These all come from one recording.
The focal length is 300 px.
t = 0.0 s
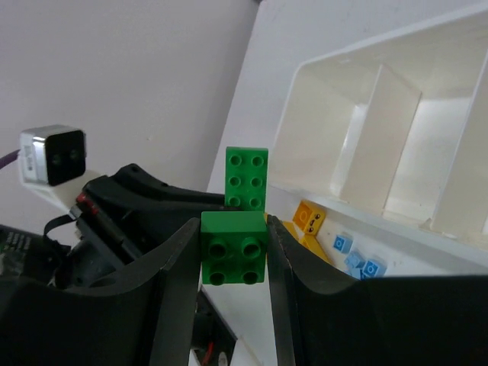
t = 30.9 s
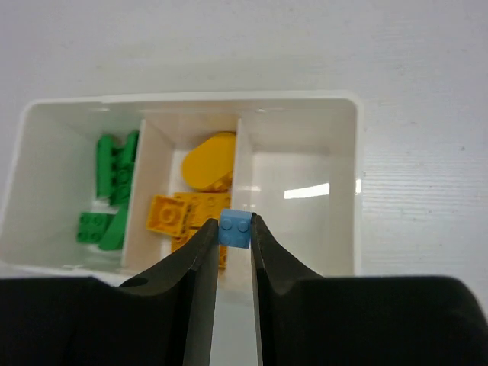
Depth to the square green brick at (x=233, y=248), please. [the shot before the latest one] about 5.5 inches
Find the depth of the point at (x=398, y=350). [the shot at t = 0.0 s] about 1.1 inches
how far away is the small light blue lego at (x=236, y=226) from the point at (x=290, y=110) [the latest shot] about 4.5 inches
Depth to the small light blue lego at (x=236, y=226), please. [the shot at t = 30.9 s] about 5.8 inches
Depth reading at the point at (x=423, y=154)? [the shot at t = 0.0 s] about 10.8 inches
